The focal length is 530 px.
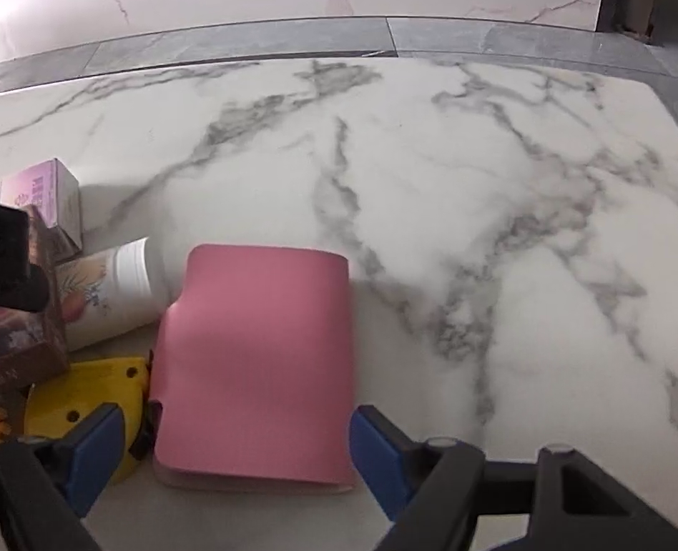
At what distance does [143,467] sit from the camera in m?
0.188

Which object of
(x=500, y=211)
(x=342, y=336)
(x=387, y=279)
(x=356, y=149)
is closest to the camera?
(x=342, y=336)

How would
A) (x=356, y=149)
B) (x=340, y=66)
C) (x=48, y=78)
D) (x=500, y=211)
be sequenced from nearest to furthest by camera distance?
(x=500, y=211)
(x=356, y=149)
(x=340, y=66)
(x=48, y=78)

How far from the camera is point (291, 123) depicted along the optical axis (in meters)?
0.323

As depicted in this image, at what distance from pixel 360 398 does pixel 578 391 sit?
0.094 metres

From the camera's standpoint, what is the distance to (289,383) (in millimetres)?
190

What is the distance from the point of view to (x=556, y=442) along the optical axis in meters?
0.195

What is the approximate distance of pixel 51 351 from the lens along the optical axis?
0.573 feet

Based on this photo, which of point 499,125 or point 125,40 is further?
point 125,40

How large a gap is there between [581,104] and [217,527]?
1.139ft

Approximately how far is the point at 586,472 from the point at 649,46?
5.357ft

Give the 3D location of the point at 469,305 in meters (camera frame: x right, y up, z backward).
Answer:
(0.059, -0.013, -0.237)

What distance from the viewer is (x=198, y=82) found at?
359 mm

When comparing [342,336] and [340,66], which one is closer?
[342,336]

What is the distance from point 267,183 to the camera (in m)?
0.288

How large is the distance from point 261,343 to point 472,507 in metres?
0.131

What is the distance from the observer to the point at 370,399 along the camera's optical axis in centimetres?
20.9

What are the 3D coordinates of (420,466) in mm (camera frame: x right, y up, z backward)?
(17, -37, -100)

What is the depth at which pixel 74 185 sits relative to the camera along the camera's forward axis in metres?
0.280

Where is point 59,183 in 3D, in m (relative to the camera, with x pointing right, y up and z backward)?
(-0.151, 0.052, -0.262)

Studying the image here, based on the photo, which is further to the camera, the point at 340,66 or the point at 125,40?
the point at 125,40

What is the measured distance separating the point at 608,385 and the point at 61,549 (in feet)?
0.718

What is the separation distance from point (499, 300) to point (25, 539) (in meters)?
0.217
